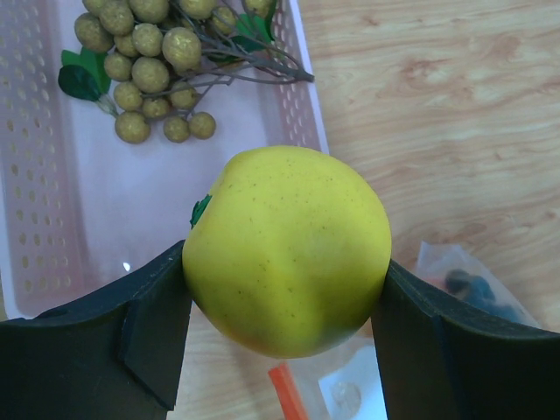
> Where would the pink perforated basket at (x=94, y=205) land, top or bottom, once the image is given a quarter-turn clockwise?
top
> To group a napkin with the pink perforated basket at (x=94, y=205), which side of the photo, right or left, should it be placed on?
left
